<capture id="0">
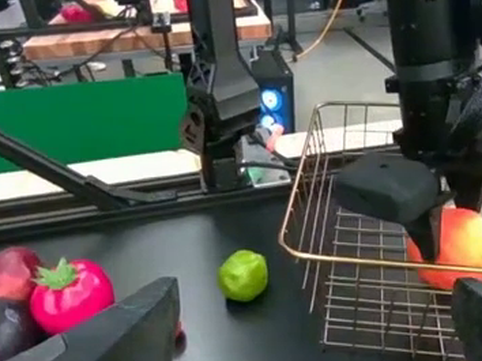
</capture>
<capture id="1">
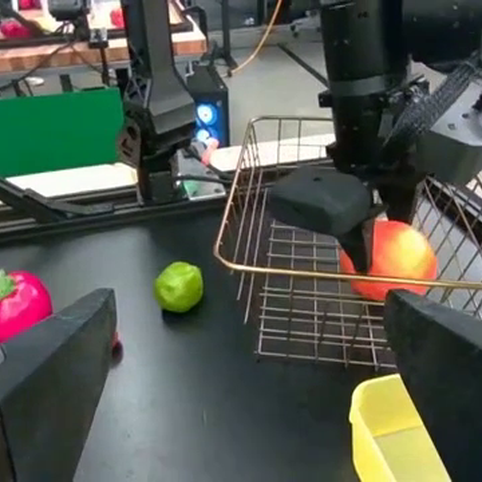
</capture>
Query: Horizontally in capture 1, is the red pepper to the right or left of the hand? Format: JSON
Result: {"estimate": "left"}
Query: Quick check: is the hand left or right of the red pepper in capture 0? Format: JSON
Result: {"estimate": "right"}
